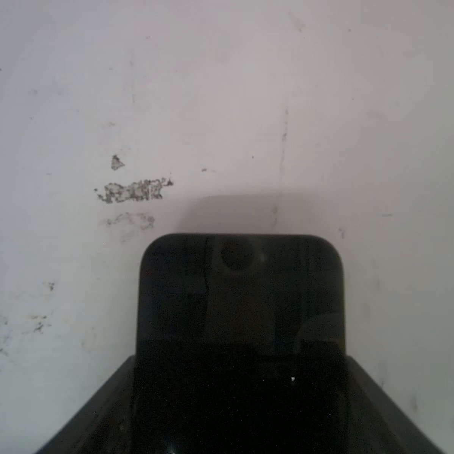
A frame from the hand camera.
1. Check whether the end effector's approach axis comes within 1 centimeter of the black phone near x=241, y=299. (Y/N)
N.
